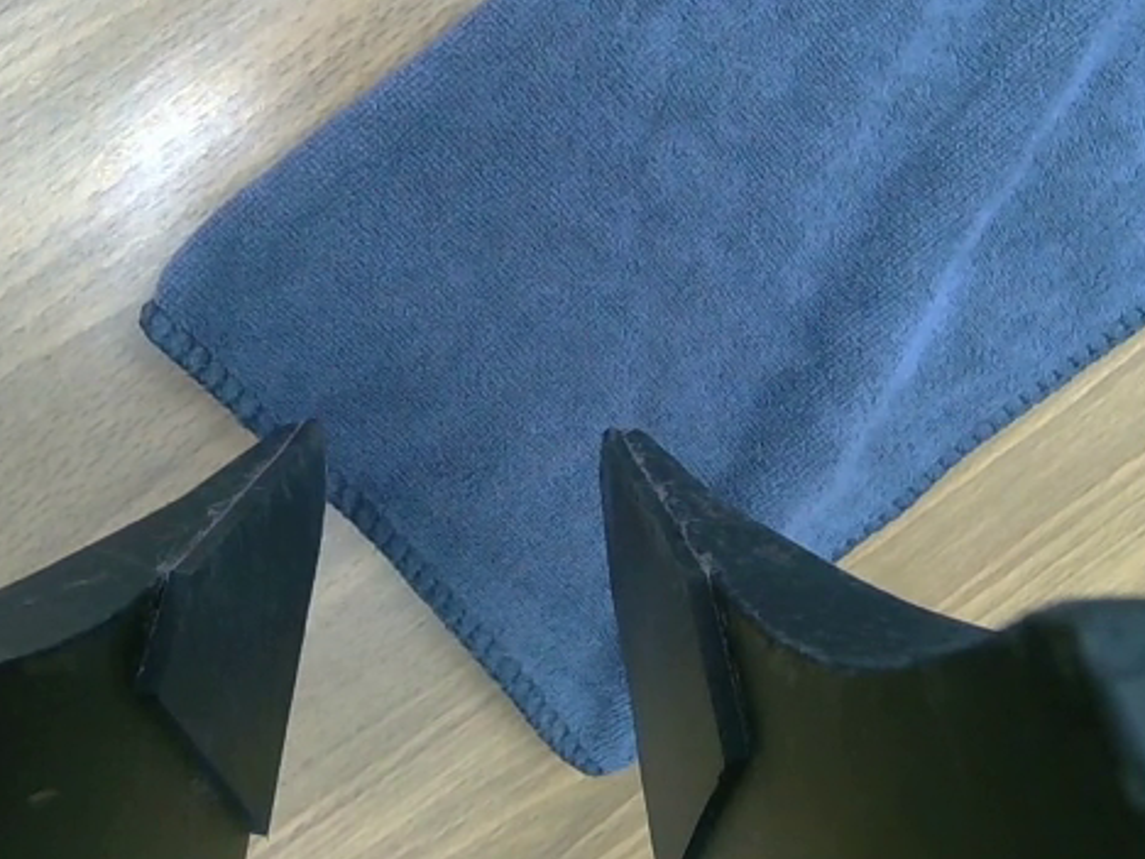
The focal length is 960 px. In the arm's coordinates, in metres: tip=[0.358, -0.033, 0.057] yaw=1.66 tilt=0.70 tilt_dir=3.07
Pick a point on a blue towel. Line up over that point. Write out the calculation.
Blue towel: pixel (879, 111)
Where the gripper would land: (442, 382)
Offset right in the image ≈ 0.088 m
Offset up in the image ≈ 0.051 m
Image right, in the arm's axes = (cos(yaw), sin(yaw)) = (cos(1.66), sin(1.66)) = (-0.089, 0.996)
Image up, in the arm's axes = (-sin(yaw), cos(yaw)) = (-0.996, -0.089)
Move = offset right × image right + offset up × image up = 0.088 × (-0.089, 0.996) + 0.051 × (-0.996, -0.089) = (-0.059, 0.083) m
Goal = tip + move = (0.358, -0.033) + (-0.059, 0.083) = (0.299, 0.050) m
Distance to move = √((-0.059)² + 0.083²) = 0.102 m
Lined up to begin with (within 0.02 m)? 0.102 ≥ 0.02, so no
